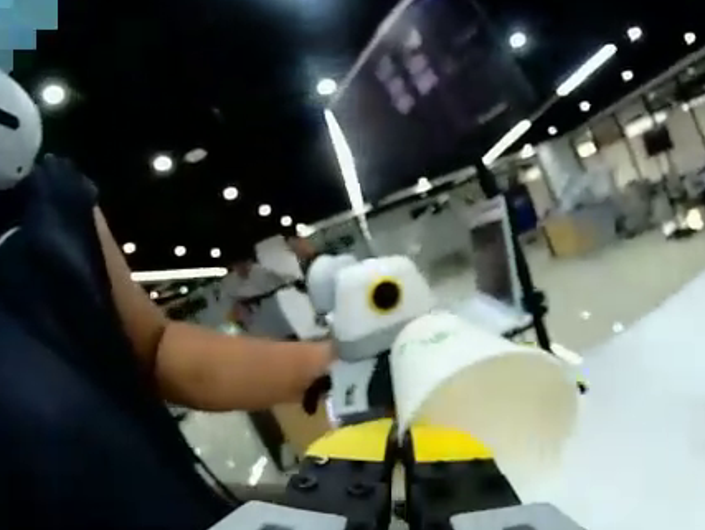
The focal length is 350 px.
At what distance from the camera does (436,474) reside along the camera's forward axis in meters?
0.077

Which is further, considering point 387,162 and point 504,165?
point 504,165

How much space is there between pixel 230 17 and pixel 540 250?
546.7cm

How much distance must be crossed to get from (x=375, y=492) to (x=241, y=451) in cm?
369.2

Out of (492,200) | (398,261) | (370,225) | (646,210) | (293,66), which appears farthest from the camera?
(370,225)

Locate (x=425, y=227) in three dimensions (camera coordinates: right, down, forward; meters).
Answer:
(1.262, -0.666, 6.005)

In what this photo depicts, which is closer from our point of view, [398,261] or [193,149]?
[398,261]

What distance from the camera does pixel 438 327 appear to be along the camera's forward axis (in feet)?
0.514

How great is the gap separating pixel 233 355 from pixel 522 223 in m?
5.728

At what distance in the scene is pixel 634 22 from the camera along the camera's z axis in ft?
7.641

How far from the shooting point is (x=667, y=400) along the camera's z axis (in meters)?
0.341

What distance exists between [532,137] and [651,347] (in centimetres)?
548.5

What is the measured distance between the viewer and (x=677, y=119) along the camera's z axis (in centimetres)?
306.4

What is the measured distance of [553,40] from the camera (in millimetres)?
2864

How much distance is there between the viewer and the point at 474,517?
0.188 feet

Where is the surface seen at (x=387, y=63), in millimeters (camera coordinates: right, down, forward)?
(68, -467, 714)

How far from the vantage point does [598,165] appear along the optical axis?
14.083 ft

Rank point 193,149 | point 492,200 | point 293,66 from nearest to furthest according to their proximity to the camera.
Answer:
point 492,200 < point 293,66 < point 193,149

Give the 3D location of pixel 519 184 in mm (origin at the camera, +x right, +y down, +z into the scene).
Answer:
(2699, -1344, 5167)

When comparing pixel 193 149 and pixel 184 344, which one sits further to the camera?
pixel 193 149

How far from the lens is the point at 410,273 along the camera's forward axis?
0.804 ft

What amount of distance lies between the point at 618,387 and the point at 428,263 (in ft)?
18.603

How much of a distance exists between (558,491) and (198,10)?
2.427 m
